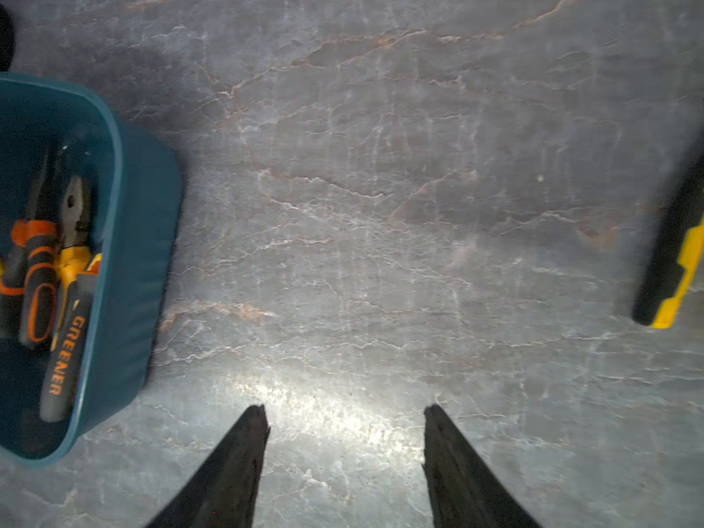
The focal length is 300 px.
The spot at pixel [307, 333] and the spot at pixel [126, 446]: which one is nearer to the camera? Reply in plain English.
The closer one is the spot at pixel [307, 333].
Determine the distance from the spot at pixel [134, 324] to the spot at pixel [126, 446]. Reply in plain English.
Around 12.6 centimeters.
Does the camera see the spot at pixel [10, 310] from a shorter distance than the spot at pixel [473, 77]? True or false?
false
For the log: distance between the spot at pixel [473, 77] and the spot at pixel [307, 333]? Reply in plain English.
Somewhere around 20.1 centimeters.
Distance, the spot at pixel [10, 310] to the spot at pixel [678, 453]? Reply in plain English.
It comes to 48.6 centimeters.
